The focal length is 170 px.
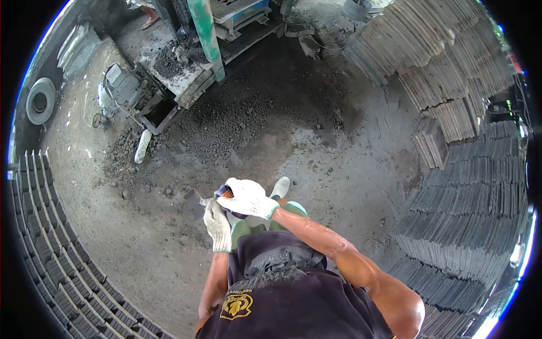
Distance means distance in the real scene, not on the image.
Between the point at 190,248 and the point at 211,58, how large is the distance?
1385 millimetres

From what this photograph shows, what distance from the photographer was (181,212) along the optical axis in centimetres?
120.6

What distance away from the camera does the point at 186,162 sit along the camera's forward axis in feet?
3.896

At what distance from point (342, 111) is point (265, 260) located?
1.368 metres

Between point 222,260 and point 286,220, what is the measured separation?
204 millimetres

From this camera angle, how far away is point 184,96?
0.893 m

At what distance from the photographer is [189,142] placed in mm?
1191

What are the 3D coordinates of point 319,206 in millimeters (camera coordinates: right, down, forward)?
(356, 274, 1336)

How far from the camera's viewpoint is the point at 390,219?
1352 millimetres

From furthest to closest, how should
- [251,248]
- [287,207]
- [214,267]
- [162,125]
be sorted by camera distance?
[162,125] > [287,207] > [251,248] > [214,267]

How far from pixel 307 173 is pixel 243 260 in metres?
0.957

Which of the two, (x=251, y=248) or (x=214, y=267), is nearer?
(x=214, y=267)

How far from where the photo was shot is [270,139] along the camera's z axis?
1286 mm

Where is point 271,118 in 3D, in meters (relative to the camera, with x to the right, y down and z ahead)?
(-0.024, -0.409, 1.288)

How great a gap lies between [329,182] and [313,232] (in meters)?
1.030

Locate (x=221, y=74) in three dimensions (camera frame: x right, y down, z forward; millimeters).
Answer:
(-370, -678, 1026)

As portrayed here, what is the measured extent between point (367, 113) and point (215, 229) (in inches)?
58.50

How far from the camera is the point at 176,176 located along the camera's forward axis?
3.855ft

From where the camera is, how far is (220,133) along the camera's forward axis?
1.238 m

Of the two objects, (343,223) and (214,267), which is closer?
(214,267)

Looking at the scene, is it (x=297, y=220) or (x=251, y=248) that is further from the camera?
(x=251, y=248)

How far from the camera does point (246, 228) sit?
2.338 feet

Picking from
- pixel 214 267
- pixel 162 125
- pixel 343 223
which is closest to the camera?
pixel 214 267
